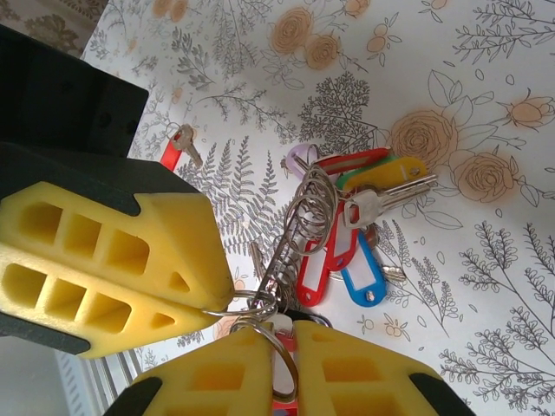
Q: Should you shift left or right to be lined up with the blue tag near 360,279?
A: right
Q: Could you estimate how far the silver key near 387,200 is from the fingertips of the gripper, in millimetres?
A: roughly 119 millimetres
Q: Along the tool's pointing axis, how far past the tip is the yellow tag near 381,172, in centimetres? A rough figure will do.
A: roughly 11 centimetres
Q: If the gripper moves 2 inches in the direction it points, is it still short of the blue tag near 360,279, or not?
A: yes
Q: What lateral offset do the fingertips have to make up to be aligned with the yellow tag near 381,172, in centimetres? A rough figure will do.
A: right 6 centimetres
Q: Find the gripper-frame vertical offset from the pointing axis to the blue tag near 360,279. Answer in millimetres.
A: down 54 millimetres
